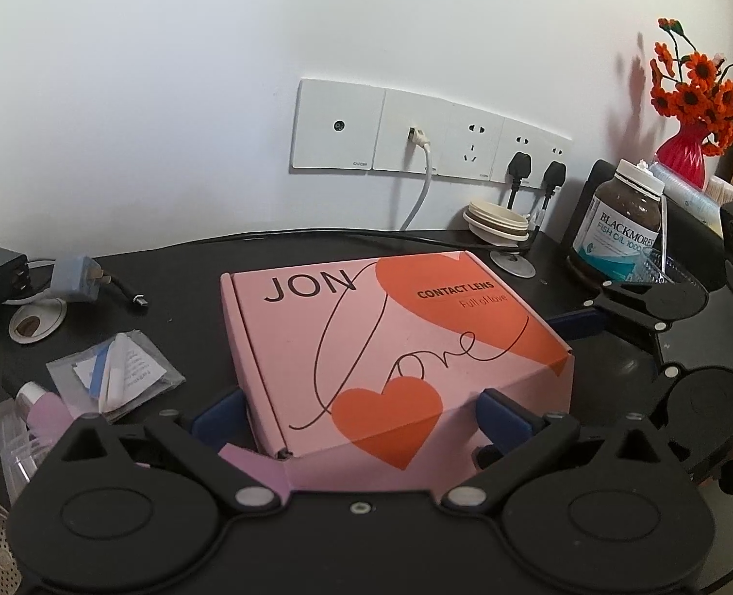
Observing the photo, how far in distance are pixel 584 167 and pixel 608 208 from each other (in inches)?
8.61

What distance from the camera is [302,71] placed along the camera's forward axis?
28.0 cm

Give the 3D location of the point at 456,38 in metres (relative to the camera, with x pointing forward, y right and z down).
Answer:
(0.310, 0.098, -0.280)

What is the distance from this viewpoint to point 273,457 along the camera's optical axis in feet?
0.374

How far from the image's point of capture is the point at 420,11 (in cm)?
27.9

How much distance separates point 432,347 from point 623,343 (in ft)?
0.951

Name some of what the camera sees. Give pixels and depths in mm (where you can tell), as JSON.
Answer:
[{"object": "black desk", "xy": [181, 261], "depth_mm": 291}, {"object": "pink tube", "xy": [45, 416]}, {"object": "pink box", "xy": [390, 348], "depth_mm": 162}, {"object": "brown bottle", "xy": [620, 222], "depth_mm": 330}]

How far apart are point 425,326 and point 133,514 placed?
153 millimetres

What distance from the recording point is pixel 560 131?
441mm

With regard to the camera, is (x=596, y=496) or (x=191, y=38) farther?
(x=191, y=38)

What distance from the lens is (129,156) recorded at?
0.256 meters

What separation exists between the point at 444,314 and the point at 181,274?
216mm

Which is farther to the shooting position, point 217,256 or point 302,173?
point 302,173

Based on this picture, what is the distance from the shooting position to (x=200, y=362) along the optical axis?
208mm

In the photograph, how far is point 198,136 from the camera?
0.277m

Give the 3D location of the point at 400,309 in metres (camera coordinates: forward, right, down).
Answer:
(0.186, 0.017, 0.006)

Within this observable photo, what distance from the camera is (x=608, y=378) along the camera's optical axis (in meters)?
0.266
